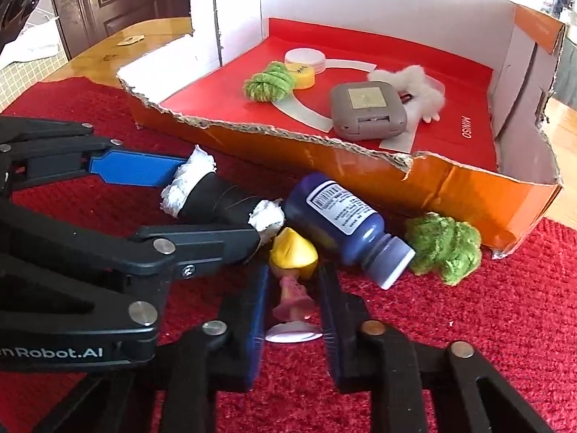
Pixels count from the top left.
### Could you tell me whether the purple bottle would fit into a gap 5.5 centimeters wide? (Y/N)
Y.

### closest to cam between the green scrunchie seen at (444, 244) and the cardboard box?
The green scrunchie.

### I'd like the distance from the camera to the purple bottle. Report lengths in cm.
About 11.9 centimeters.

